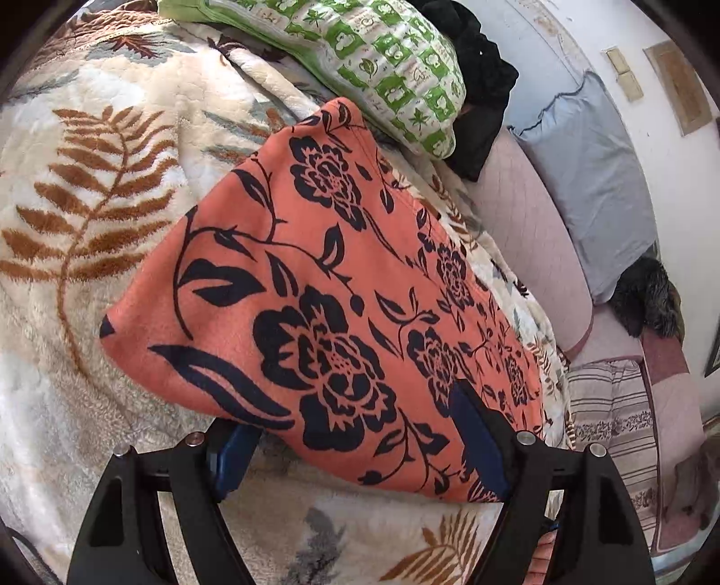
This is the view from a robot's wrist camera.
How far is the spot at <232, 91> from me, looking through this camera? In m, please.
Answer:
0.18
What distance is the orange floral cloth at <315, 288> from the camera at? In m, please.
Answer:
0.13
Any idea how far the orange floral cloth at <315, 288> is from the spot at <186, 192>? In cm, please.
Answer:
9
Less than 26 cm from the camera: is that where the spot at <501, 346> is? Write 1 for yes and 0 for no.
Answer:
0
